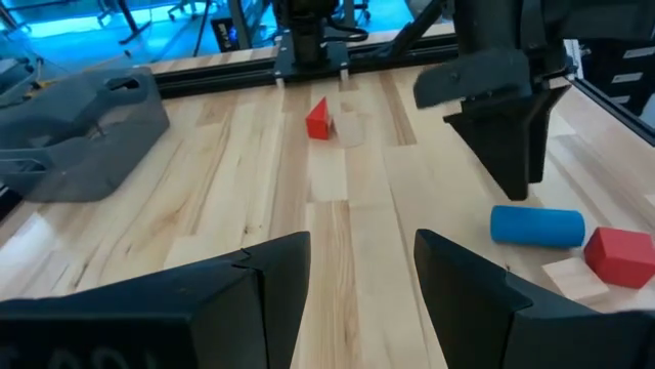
Q1. What's the approach distance from the fingertips to the wood block seen at column 349, row 128?
A: 71.0 cm B: 149.2 cm C: 33.8 cm
A1. C

Q2. Is the round blue block seen at column 524, row 226 left or right of the gripper, and by how much?
A: 14.4 cm to the left B: 14.4 cm to the right
A2. B

Q3. Teleop check — nudging the hand 7.8 cm forward, would it still be short of the round blue block seen at column 524, row 226?
A: No B: Yes
A3. B

